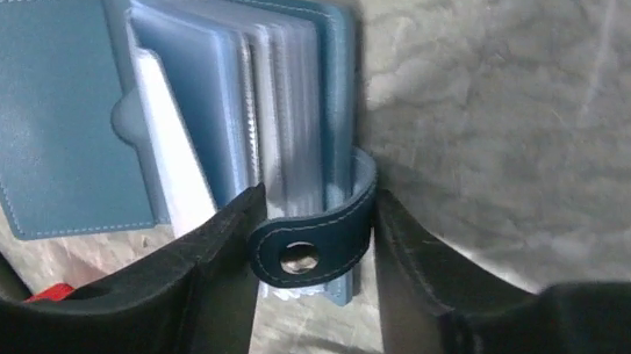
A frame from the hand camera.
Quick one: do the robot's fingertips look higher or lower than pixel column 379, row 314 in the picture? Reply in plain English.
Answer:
In the picture, the robot's fingertips appear higher than pixel column 379, row 314.
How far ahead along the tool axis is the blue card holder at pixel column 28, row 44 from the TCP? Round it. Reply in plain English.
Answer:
The forward offset of the blue card holder at pixel column 28, row 44 from the gripper's fingertips along the gripper's axis is 0.05 m.
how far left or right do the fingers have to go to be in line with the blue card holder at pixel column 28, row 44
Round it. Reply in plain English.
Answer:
To be in line with the blue card holder at pixel column 28, row 44, the fingertips should slide 0.09 m left.
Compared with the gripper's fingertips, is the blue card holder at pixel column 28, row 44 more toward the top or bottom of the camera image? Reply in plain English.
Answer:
The blue card holder at pixel column 28, row 44 is nearer the top of the camera image than the gripper's fingertips.
